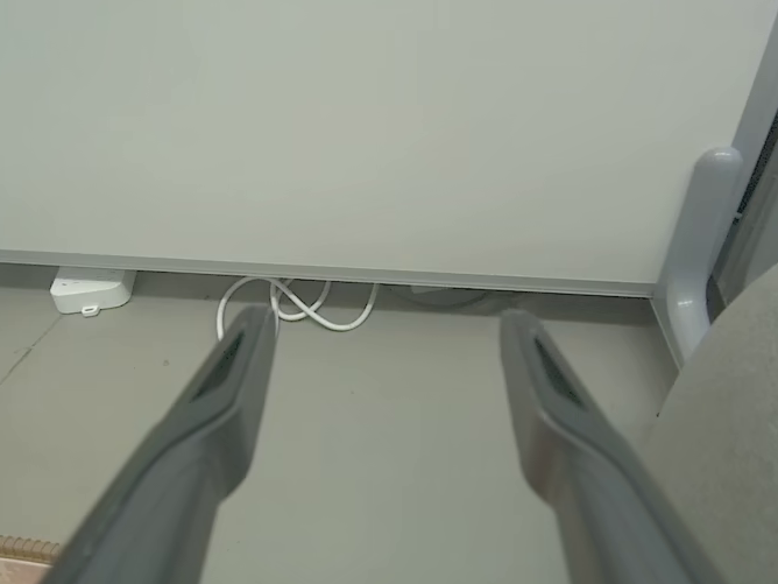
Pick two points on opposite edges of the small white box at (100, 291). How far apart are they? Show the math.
Real size ~ 9.7 cm
Endpoints: (50, 290), (130, 293)
Size in the image = sqrt((130 - 50)**2 + (293 - 290)**2) = 80 px
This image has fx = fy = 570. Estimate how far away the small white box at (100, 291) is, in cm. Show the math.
Distance = focal length * real size / size in the image = 570 * 9.7 / 80 = 69.1 cm
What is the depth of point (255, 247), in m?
0.653
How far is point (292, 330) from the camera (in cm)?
69.3
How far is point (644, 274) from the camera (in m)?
0.612
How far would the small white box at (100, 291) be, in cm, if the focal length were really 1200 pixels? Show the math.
Distance = focal length * real size / size in the image = 1200 * 9.7 / 80 = 145.5 cm
